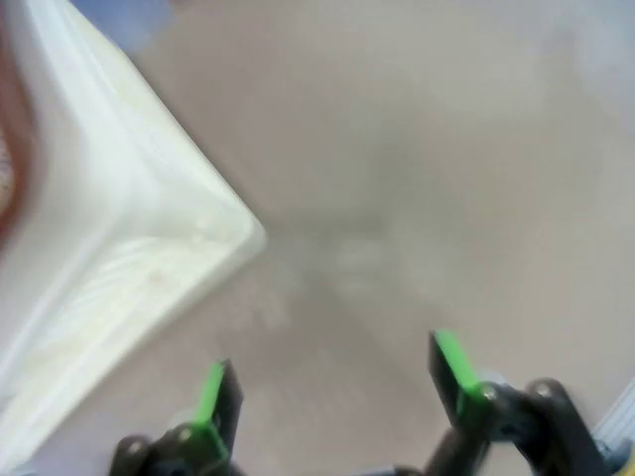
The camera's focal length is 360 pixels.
The distance from the camera to the point at column 39, row 167 is 24 centimetres.
In this image, the depth of the point at column 599, row 154 is roughly 26 centimetres.
The distance of the point at column 39, row 167 from the point at column 505, row 263 is about 40 centimetres.
The camera sees the point at column 282, row 394 at a depth of 26 centimetres.
The point at column 434, row 399 has a depth from the camera of 26 centimetres.
Measured in 3D, the distance from the point at column 599, row 154 to the point at column 282, row 394 is 35 centimetres.
